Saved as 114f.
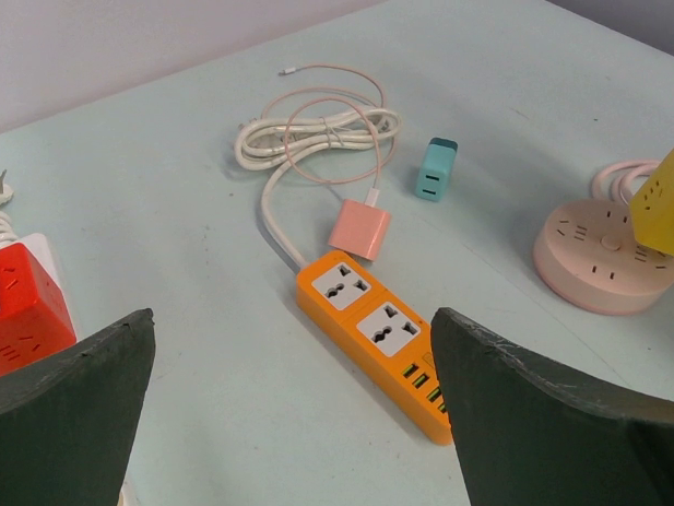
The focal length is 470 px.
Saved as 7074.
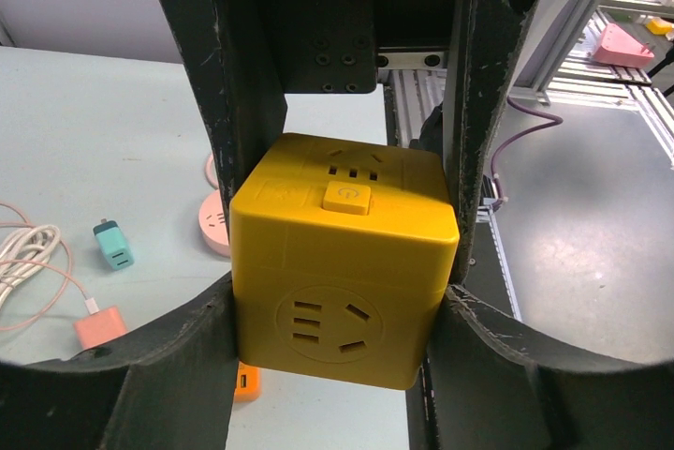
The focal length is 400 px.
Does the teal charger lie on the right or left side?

Left.

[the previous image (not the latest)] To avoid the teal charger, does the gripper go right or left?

Left.

